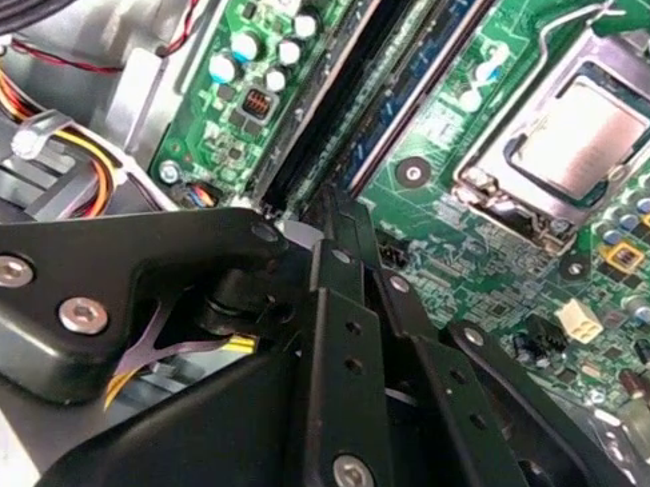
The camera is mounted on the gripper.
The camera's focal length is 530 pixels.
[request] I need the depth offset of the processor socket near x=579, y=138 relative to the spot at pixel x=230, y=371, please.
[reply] 9.1cm
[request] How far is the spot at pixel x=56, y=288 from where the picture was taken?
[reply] 7.4cm
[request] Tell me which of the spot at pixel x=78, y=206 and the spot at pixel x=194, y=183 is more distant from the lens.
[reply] The spot at pixel x=194, y=183
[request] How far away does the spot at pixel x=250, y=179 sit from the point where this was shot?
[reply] 18.6cm
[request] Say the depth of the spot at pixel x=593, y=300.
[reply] 21.2cm
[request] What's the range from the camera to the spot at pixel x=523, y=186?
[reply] 18.3cm
